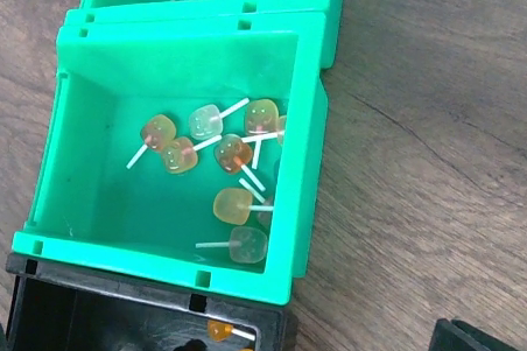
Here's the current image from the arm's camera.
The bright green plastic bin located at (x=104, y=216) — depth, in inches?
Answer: about 11.8 in
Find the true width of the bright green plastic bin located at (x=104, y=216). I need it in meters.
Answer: about 0.160 m
